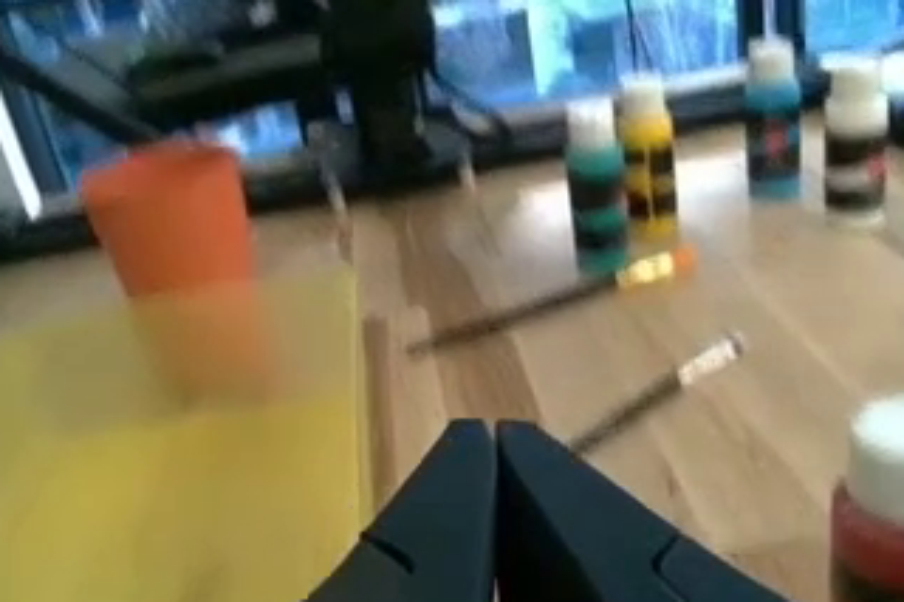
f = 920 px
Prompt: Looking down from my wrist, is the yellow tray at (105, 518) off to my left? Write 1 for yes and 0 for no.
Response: 1

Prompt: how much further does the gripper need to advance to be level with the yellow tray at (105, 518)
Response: Around 0.27 m forward.

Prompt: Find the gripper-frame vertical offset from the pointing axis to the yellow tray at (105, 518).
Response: Move 0.19 m down.

